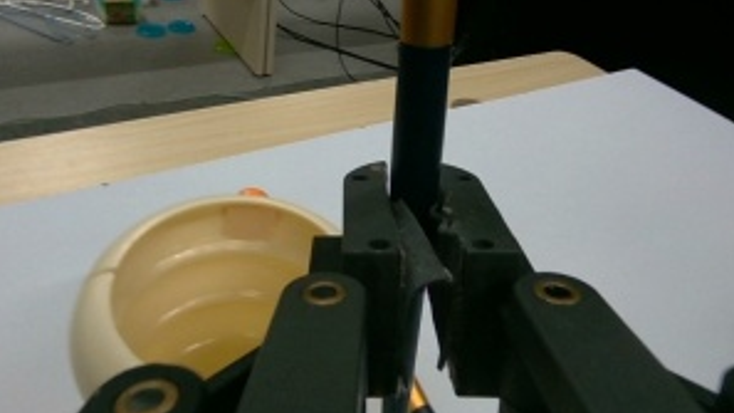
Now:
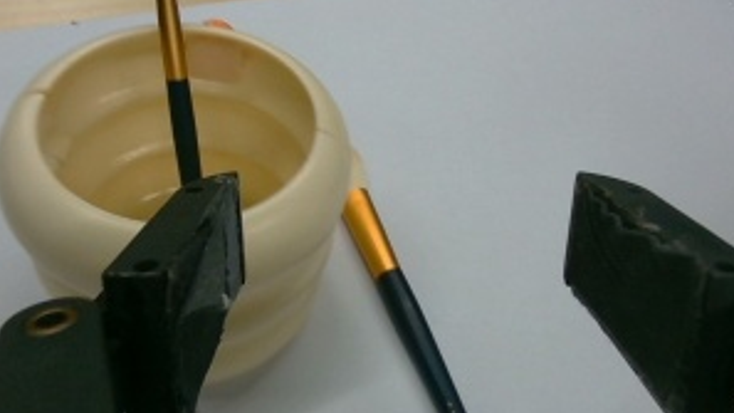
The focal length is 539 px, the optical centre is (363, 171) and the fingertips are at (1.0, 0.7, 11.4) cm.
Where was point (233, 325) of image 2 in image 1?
out of view
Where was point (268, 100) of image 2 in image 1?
[295, 253]
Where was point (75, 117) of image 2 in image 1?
[132, 286]
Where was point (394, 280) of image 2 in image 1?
out of view
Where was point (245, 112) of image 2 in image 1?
[275, 265]
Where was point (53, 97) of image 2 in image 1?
[119, 273]
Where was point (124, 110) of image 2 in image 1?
[170, 272]
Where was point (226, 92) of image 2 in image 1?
[259, 249]
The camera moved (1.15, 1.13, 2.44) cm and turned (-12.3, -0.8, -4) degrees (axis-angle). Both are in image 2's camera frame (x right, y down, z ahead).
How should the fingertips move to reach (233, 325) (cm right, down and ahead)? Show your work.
Same point in image 1: out of view, so can't triangulate
Depth ≈ 16.7 cm
Right of the camera = (x - centre x) · depth / focal length = (233 - 363) · 16.7 / 539 = -4.0 cm
Down from the camera = (y - centre y) · depth / focal length = (325 - 171) · 16.7 / 539 = 4.8 cm
From the fingertips = (right, down, depth) - fingertips = (-4.0, 4.8, 16.7) - (1.0, 0.7, 11.4) = (-5.0, 4.1, 5.3) cm
Between the fingers? no
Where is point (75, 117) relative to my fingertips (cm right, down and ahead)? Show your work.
Same point in image 1: (132, 286)
Lens distortion: small
With the camera's turn undone = (132, 286) rotated by (12.3, 0.8, 4) degrees = (142, 153)
Disparity in x = 142 - 75 = 67 px
Pixels from centre = 142 - 363 = -221 px
Depth = (focal length · move right - pixels from centre · move ahead) / disparity = (539 · 1.15 - (-221) · 2.44) / 67 = (619.85 - (-539.24)) / 67 = 1159.09 / 67 = 17.3 cm
Right of the camera = (x - centre x) · depth / focal length = (75 - 363) · 17.3 / 539 = -9.2 cm
Down from the camera = (y - centre y) · depth / focal length = (117 - 171) · 17.3 / 539 = -1.7 cm
From the fingertips = (right, down, depth) - fingertips = (-9.2, -1.7, 17.3) - (1.0, 0.7, 11.4) = (-10.2, -2.4, 5.9) cm
Between the fingers? no
